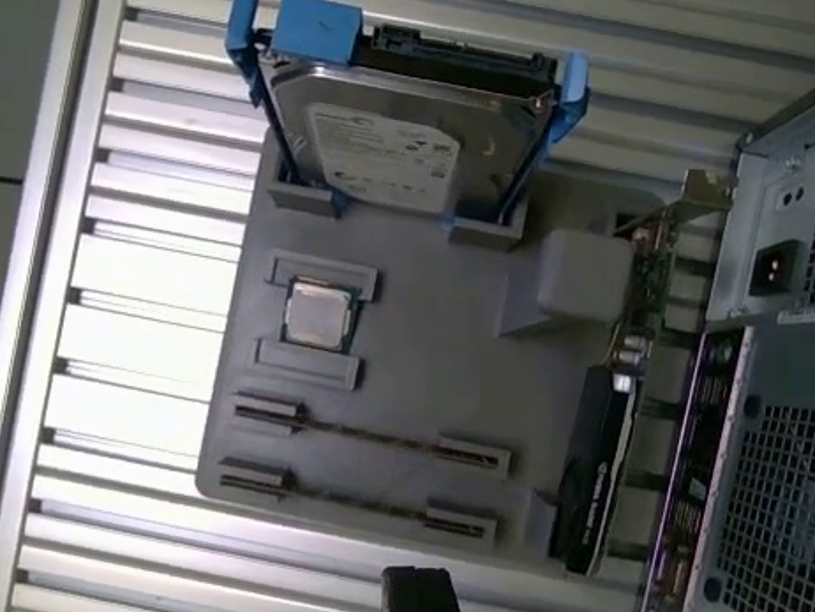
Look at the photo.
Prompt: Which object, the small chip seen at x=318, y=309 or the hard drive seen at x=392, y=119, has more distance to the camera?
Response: The small chip.

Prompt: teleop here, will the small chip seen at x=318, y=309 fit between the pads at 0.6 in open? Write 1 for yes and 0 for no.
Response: 0

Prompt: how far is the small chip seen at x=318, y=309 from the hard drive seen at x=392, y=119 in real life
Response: 5.1 in.

